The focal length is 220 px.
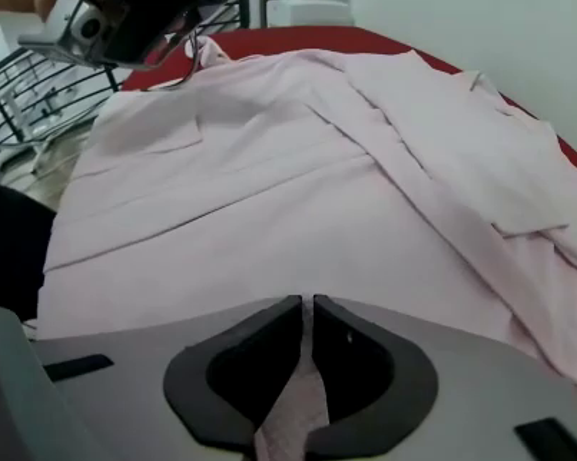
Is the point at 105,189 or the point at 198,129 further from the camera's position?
the point at 198,129

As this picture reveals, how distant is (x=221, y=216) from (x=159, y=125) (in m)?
0.157

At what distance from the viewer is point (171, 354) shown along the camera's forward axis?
0.111 meters

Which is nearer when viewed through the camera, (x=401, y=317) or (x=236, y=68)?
(x=401, y=317)

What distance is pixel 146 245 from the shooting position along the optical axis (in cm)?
13.2

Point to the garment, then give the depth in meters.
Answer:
[311, 172], 0.158 meters

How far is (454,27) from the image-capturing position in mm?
317

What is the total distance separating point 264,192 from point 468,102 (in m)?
0.355

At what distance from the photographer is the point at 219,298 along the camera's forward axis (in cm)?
11.5

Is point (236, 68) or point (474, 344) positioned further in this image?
point (236, 68)

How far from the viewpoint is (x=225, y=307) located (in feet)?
0.369

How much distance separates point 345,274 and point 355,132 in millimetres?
133

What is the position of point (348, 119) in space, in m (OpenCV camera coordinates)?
(0.060, -0.111, 0.192)

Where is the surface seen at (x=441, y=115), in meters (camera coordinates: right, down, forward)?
(0.184, -0.133, 0.197)

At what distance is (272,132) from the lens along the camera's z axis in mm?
187

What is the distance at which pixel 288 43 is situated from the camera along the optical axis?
39.8 cm

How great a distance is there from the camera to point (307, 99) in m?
0.218

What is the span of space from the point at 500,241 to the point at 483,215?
24mm
